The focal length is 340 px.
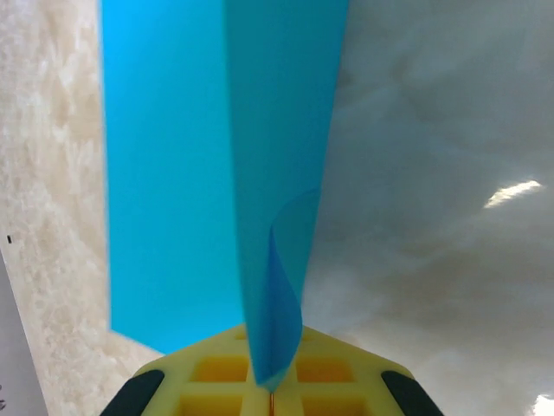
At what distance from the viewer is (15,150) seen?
0.363 m

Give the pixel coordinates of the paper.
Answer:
[173,173]

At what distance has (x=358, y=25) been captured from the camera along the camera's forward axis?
0.107 metres

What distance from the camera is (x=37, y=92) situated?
0.957ft

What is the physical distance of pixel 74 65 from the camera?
0.781ft

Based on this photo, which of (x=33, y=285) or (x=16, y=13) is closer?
(x=16, y=13)

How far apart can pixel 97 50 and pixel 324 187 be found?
0.614 feet

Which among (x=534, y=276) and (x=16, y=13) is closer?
(x=534, y=276)

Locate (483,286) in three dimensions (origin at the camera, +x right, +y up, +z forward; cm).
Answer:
(6.0, -2.1, 9.6)

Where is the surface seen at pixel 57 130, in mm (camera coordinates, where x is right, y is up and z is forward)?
(-176, 66, 277)

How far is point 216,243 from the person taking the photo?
15.5 centimetres

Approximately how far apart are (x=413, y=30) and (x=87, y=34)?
21.2 centimetres

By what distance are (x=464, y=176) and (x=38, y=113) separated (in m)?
0.340

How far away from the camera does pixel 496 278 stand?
3.69 inches

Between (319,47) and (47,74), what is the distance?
0.268m

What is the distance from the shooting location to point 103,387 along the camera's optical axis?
1.021ft

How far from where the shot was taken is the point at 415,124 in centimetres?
10.1
